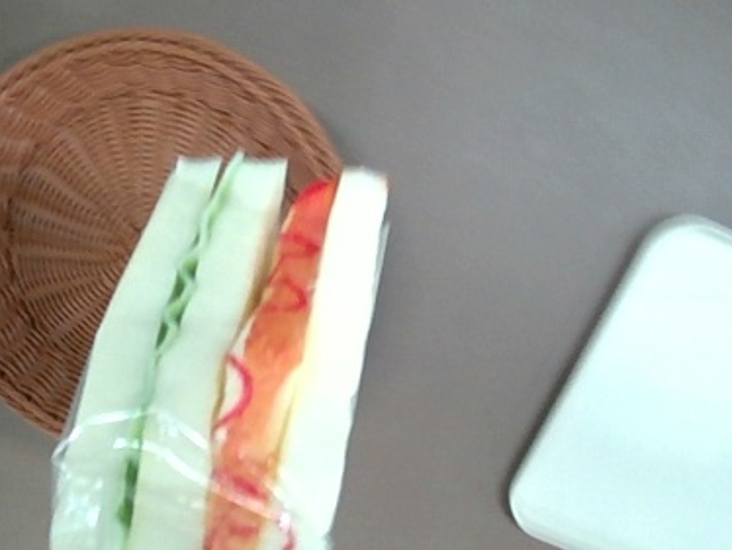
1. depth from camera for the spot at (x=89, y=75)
About 495 millimeters from the camera.
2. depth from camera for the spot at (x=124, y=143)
About 529 millimeters from the camera.
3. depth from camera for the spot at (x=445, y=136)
About 554 millimeters from the camera.
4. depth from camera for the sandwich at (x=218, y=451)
About 132 millimeters from the camera.
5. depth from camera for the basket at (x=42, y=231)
About 539 millimeters from the camera.
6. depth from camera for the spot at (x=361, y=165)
About 554 millimeters from the camera.
